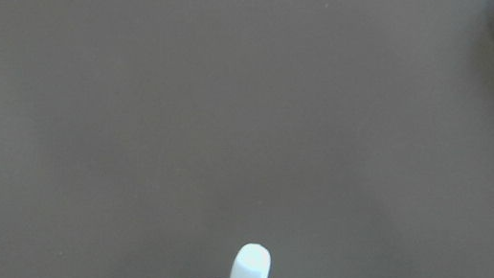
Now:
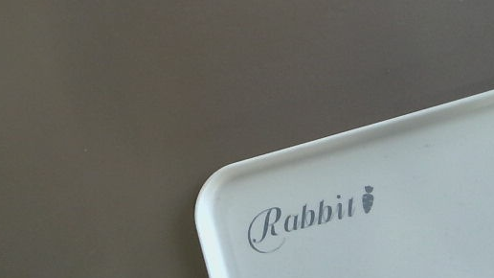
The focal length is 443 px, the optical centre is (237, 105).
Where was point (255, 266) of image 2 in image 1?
out of view
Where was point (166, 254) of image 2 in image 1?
[466, 98]
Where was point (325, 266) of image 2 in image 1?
out of view
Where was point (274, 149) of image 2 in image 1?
out of view
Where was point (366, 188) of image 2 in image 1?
out of view
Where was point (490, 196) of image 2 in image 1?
out of view
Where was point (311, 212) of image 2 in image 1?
out of view
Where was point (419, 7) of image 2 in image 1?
out of view
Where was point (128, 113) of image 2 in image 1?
out of view
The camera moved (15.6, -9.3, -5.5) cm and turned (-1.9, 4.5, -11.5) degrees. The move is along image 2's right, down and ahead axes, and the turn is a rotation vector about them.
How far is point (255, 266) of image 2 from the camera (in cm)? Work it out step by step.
Same point in image 1: out of view, so can't triangulate
Estimated depth ≈ 29.4 cm
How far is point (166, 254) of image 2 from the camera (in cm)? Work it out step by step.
Same point in image 1: (466, 98)
Lens distortion: small
Corrected for the turn = (466, 98) rotated by (1.9, -4.5, 11.5) degrees = (422, 125)
Shift in x = 422 − 166 = 256 px
Pixels from centre = 422 − 237 = 185 px
Depth = (focal length × move right − pixels from centre × move ahead) / shift = (443 × 15.6 − 185 × (-5.5)) / 256 = (6910.8 − (-1017.5)) / 256 = 7928.3 / 256 = 31.0 cm
